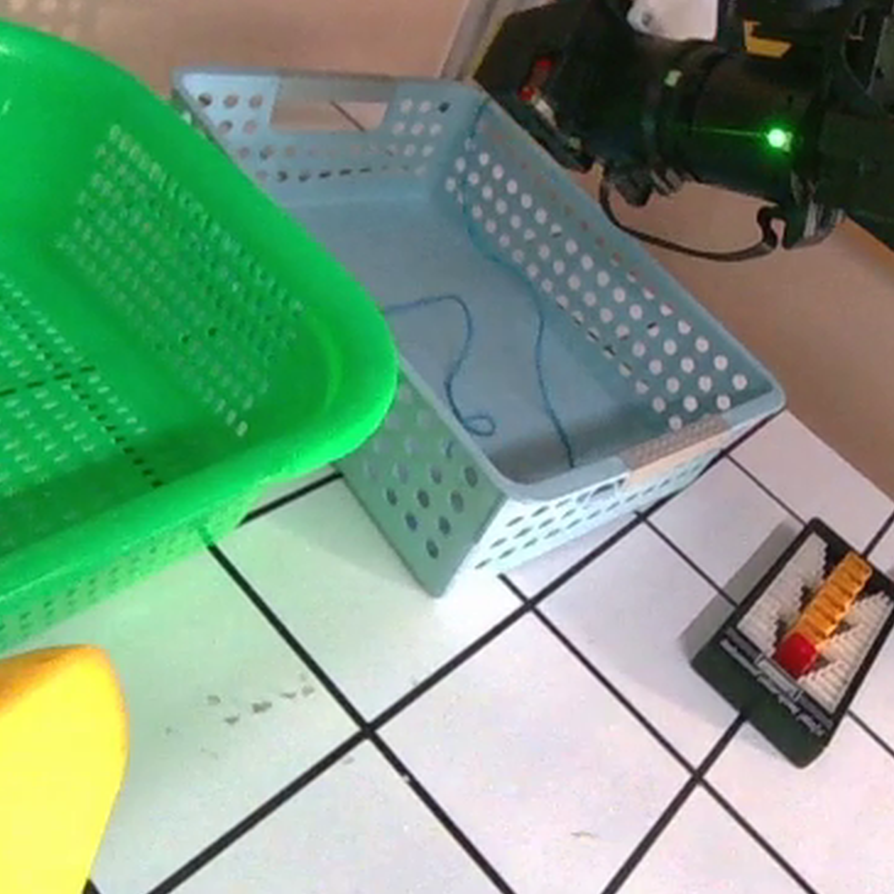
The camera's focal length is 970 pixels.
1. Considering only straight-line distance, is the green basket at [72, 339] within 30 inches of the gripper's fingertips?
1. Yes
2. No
1.
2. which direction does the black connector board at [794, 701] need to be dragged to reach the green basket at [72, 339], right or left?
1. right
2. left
2.
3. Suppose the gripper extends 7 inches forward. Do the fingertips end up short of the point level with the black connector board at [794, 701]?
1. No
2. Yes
2.
